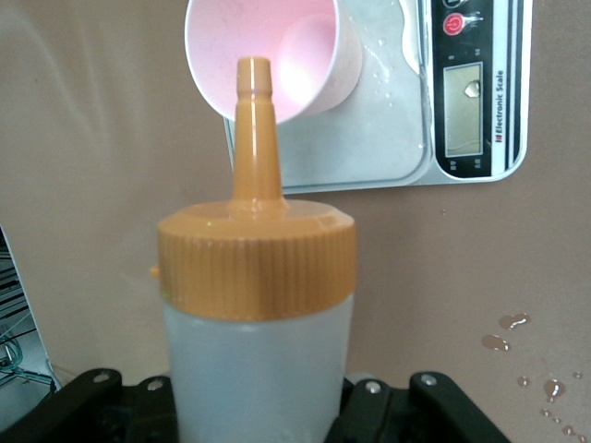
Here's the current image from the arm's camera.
the sauce bottle at (257, 351) camera distance: 8.6 cm
point (77, 75)-point (480, 89) closer to camera: point (480, 89)
the orange nozzle at (254, 129) / point (445, 26) distance: 16.4 cm
nearer the camera, point (445, 26) or the orange nozzle at (254, 129): the orange nozzle at (254, 129)
farther item, point (214, 221) vs point (404, 173): point (404, 173)
camera-to-point (230, 333) distance: 8.3 cm
point (325, 109) depth value: 21.6 cm
